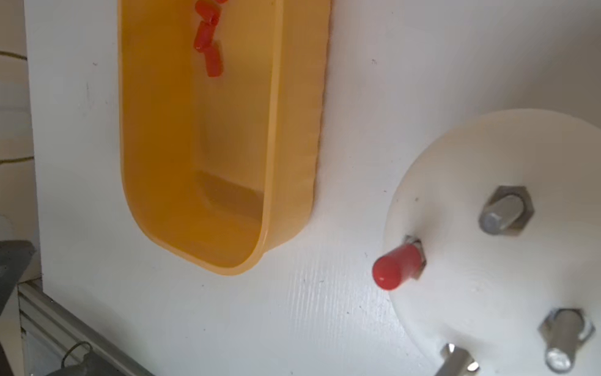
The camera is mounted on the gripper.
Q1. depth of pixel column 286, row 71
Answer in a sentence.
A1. Pixel column 286, row 71 sits about 25.6 cm away.

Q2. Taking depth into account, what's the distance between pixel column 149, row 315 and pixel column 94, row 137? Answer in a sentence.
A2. I get 20.4 cm.

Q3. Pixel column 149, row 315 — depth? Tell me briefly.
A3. 49.4 cm or so.

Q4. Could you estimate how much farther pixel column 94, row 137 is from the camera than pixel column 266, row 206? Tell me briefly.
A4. 25.6 cm.

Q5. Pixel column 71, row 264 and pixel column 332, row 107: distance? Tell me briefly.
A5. Roughly 46.9 cm.

